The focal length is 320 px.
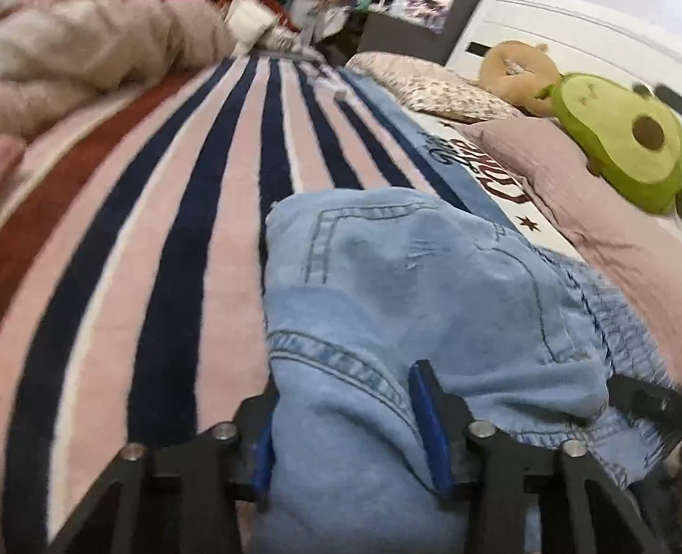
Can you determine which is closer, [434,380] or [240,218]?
[434,380]

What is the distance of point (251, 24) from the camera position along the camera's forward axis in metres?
1.206

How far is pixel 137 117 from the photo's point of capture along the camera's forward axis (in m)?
0.346

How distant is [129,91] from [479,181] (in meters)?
0.644

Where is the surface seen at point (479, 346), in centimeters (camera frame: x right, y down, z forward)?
(6.0, 3.0, 12.8)

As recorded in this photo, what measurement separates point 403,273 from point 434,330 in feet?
0.095

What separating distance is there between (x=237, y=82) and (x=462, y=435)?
28.88 inches

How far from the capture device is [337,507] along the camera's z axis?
7.1cm

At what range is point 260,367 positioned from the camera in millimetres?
146

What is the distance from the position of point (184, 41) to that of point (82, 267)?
0.596 m

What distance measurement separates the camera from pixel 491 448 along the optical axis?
0.066m

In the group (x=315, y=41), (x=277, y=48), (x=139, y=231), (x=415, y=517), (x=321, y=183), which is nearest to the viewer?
(x=415, y=517)

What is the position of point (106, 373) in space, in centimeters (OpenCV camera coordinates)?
(-11.1, 4.5, 11.7)

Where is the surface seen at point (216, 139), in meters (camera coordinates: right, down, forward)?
(-0.146, -0.161, 0.332)

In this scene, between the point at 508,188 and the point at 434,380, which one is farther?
the point at 508,188

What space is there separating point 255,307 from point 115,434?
10.1cm

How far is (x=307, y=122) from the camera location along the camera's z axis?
43.7 cm

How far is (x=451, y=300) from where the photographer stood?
135 millimetres

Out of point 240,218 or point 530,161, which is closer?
point 240,218

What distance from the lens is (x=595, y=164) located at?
1.486ft

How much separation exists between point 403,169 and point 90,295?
360mm

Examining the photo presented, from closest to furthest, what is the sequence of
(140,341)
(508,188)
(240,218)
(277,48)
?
1. (140,341)
2. (240,218)
3. (508,188)
4. (277,48)

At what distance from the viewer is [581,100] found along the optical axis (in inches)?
17.91
